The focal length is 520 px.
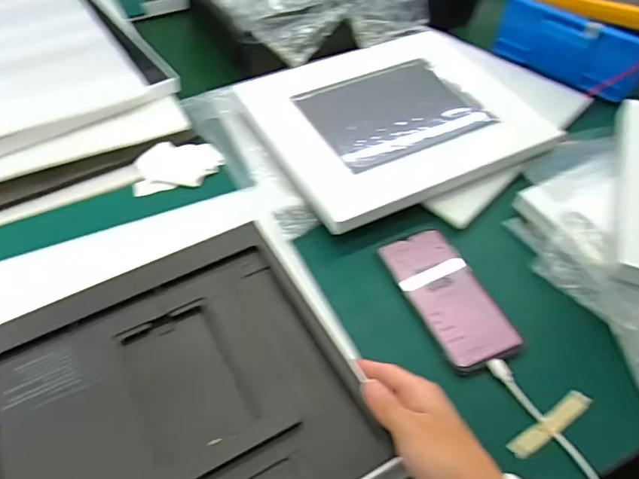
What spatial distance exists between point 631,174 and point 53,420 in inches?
22.43

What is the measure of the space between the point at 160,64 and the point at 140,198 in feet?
0.597

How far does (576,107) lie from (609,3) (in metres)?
0.130

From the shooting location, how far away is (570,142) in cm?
63.4

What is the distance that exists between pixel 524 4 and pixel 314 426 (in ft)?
2.086

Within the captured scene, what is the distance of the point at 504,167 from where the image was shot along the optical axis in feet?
1.926

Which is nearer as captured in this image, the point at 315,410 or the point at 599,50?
the point at 315,410

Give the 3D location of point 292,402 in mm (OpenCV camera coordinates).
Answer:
(-21, 125, 397)

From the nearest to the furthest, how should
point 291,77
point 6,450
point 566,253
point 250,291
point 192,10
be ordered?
1. point 6,450
2. point 250,291
3. point 566,253
4. point 291,77
5. point 192,10

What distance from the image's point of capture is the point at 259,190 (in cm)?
56.2

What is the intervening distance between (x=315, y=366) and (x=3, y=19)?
1.986 ft

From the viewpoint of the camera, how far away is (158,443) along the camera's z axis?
375mm

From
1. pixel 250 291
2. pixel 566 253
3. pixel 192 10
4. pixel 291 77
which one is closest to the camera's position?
pixel 250 291

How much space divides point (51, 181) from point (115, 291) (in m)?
0.197

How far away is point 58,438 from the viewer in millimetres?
368

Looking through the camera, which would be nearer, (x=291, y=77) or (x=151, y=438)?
(x=151, y=438)

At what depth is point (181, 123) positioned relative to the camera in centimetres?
59.2

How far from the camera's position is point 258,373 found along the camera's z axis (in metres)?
0.413

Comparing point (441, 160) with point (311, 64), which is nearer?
point (441, 160)

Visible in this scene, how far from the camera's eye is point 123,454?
14.47 inches

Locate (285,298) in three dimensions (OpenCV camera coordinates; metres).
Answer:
(-0.030, 0.052, 0.455)

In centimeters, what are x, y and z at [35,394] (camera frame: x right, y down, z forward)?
(-21.9, 12.0, 38.6)

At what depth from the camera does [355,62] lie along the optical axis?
2.213 ft
